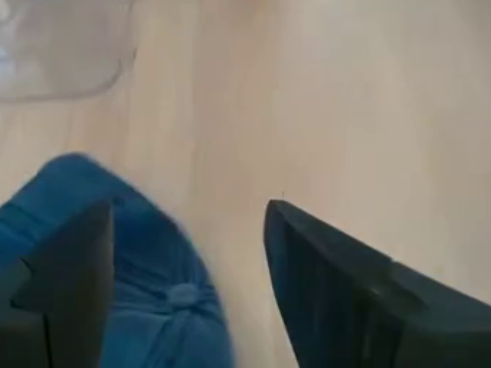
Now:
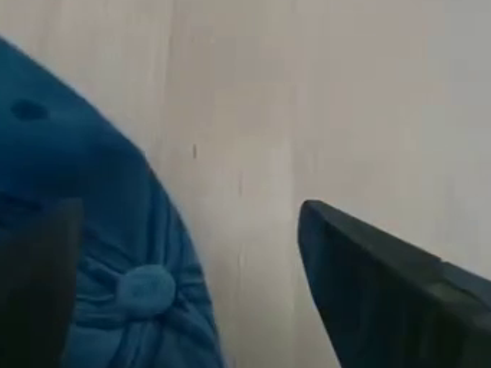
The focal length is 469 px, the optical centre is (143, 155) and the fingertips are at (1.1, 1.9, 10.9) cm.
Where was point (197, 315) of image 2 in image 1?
[213, 307]
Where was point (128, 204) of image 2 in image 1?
[172, 254]
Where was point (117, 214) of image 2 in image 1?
[166, 260]
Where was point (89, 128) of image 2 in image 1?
[147, 210]
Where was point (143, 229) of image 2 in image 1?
[180, 266]
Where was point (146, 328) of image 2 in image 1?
[184, 312]
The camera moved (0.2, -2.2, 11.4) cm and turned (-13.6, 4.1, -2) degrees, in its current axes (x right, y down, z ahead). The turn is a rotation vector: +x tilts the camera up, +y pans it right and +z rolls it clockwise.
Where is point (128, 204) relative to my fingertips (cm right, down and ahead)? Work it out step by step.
Same point in image 1: (172, 254)
Lens distortion: small
Without the rotation = (172, 254) rotated by (13.6, -4.1, 2) degrees = (137, 141)
Shift in y = 141 − 204 = -63 px
Pixels from centre = 141 − 155 = -14 px
Depth = (focal length × move down − pixels from centre × move ahead) ÷ shift = (469 × (-2.2) − (-14) × 11.4) ÷ (-63) = (-1031.8 − (-159.6)) ÷ (-63) = -872.2 ÷ (-63) = 13.8 cm
Right of the camera = (x − centre x) × depth ÷ focal length = (128 − 143) × 13.8 ÷ 469 = -0.4 cm
Down from the camera = (y − centre y) × depth ÷ focal length = (204 − 155) × 13.8 ÷ 469 = 1.4 cm
From the fingertips = (right, down, depth) − fingertips = (-0.4, 1.4, 13.8) − (1.1, 1.9, 10.9) = (-1.5, -0.5, 2.9) cm
Would closing now pinch that exact spot? no
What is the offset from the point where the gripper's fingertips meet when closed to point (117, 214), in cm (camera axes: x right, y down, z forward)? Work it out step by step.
Same point in image 1: (166, 260)
Lens distortion: small
Without the rotation = (166, 260) rotated by (13.6, -4.1, 2) degrees = (130, 147)
Shift in y = 147 − 214 = -67 px
Pixels from centre = 147 − 155 = -8 px
Depth = (focal length × move down − pixels from centre × move ahead) ÷ shift = (469 × (-2.2) − (-8) × 11.4) ÷ (-67) = (-1031.8 − (-91.2)) ÷ (-67) = -940.6 ÷ (-67) = 14.0 cm
Right of the camera = (x − centre x) × depth ÷ focal length = (117 − 143) × 14.0 ÷ 469 = -0.8 cm
Down from the camera = (y − centre y) × depth ÷ focal length = (214 − 155) × 14.0 ÷ 469 = 1.8 cm
From the fingertips = (right, down, depth) − fingertips = (-0.8, 1.8, 14.0) − (1.1, 1.9, 10.9) = (-1.9, -0.1, 3.1) cm
Would closing now pinch that exact spot? no
